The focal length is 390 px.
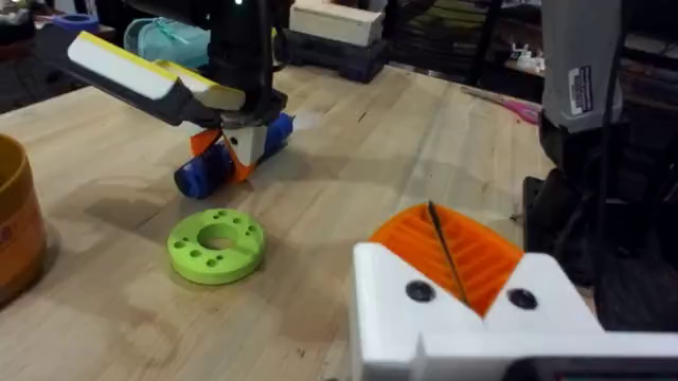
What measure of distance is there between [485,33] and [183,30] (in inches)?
62.85

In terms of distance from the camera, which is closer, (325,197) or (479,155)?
(325,197)

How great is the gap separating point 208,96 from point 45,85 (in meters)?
2.538

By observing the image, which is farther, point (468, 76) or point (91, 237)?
point (468, 76)

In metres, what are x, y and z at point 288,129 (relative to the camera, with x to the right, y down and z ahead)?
(-0.065, -0.090, 0.534)

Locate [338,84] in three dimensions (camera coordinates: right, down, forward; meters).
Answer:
(0.005, -0.229, 0.800)

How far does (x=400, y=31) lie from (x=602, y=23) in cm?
181.4

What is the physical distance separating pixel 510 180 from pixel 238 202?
0.392m

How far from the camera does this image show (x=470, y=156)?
61.7 cm

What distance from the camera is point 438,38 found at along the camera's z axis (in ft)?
6.447

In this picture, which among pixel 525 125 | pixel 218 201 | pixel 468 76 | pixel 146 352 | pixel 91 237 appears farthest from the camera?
pixel 468 76

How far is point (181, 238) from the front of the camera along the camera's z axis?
0.355 m

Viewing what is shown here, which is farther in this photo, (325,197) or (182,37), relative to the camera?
(182,37)

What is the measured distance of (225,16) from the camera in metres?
0.350

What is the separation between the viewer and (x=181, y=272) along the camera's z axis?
0.337 metres

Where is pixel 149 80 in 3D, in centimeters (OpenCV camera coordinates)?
(-13.2, -8.1, 27.4)

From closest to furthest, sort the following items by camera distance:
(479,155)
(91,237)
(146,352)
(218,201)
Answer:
1. (146,352)
2. (91,237)
3. (218,201)
4. (479,155)

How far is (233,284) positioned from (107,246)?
12.8cm

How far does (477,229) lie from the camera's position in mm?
146

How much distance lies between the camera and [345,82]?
0.818 meters

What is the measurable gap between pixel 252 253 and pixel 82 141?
1.034 feet

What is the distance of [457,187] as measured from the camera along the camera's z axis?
0.533 m

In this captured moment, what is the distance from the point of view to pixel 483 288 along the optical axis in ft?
0.405
